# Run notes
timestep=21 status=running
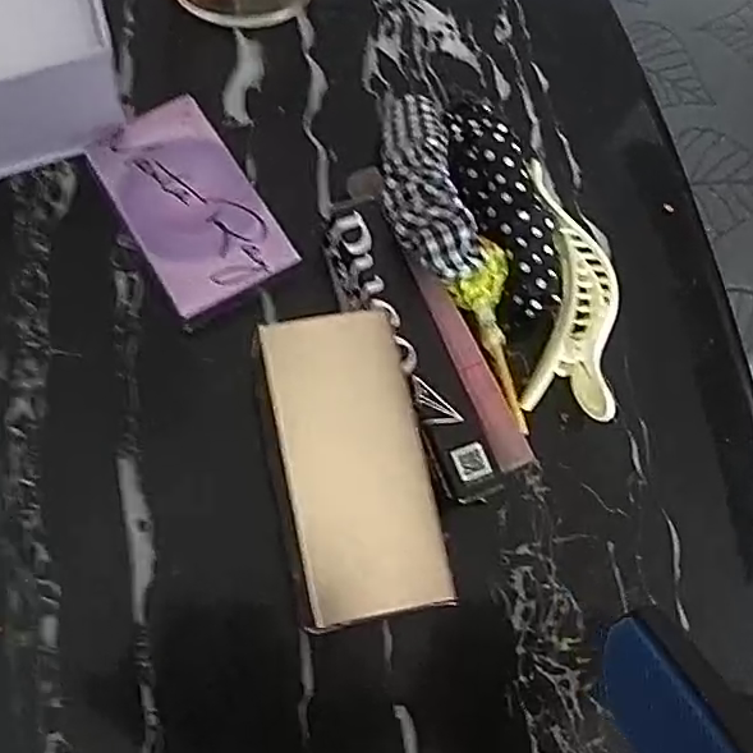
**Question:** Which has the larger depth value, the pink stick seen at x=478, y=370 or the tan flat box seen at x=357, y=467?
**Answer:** The pink stick.

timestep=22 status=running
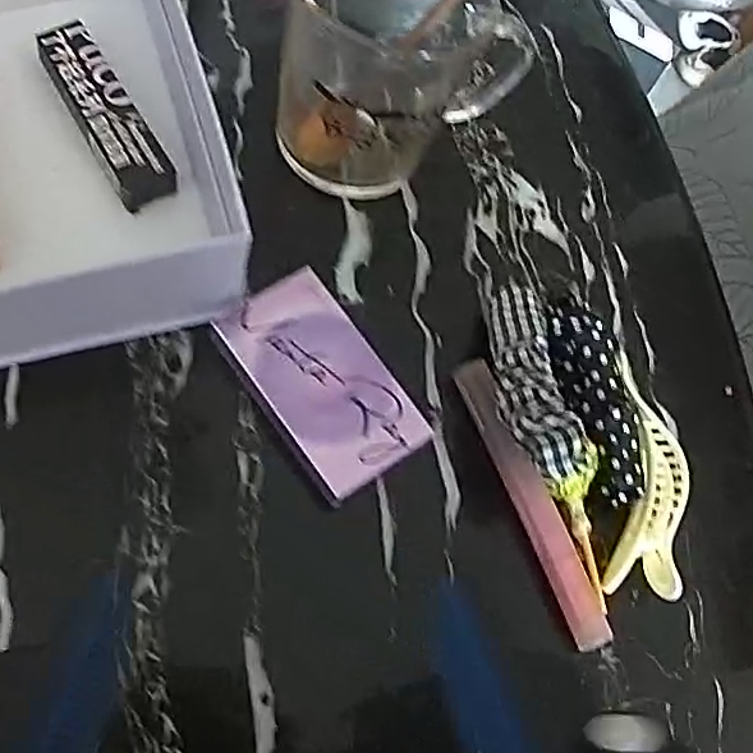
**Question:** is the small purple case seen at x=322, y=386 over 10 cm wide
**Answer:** No.

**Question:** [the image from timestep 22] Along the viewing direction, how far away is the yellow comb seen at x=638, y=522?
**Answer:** 30.8 cm.

